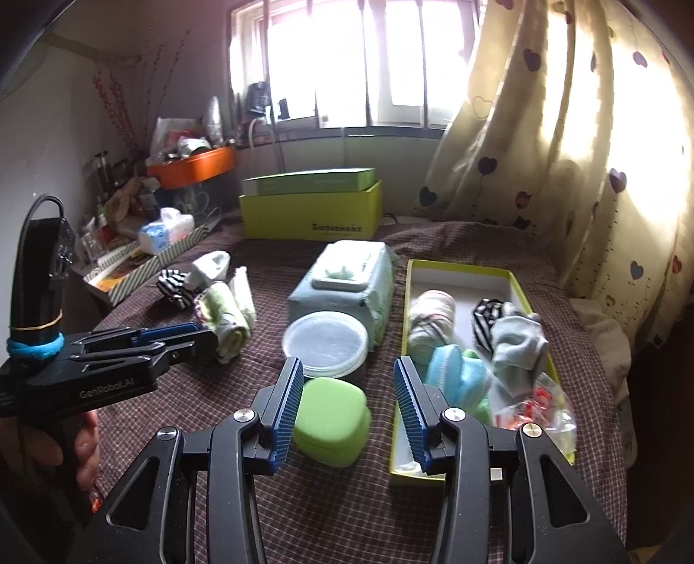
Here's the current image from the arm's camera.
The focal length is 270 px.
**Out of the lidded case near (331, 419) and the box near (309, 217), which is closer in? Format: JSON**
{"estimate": "lidded case"}

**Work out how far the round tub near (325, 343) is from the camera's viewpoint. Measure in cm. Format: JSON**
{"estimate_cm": 21.8}

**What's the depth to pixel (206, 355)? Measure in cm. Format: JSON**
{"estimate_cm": 17.4}

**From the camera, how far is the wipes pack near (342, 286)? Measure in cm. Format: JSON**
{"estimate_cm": 27.7}

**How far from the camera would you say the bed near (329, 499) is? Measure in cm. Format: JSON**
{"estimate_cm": 15.9}

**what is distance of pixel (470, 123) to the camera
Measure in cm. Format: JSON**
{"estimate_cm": 45.6}

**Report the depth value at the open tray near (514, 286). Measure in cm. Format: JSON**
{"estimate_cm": 31.6}

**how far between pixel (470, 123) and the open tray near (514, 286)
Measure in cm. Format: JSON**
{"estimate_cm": 39.7}

